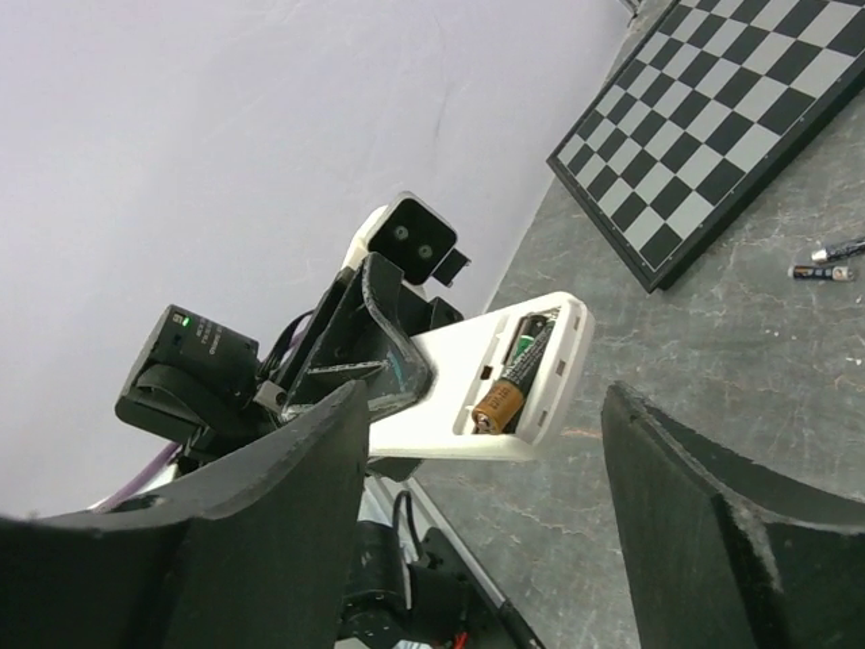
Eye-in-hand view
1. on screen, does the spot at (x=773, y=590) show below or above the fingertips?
below
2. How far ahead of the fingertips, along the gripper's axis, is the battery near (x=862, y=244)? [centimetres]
20.0
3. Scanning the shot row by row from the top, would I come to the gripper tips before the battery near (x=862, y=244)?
no
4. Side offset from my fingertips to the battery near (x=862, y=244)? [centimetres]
right by 24.4
